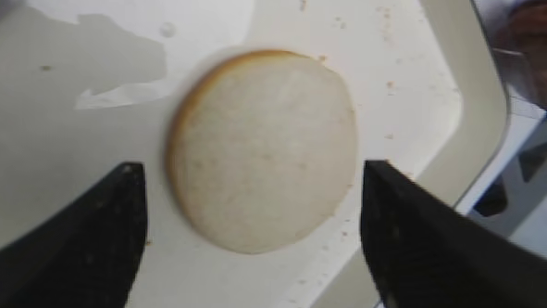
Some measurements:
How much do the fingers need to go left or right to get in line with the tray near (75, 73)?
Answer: 0.063 meters to the left
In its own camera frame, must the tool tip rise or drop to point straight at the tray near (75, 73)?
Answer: up
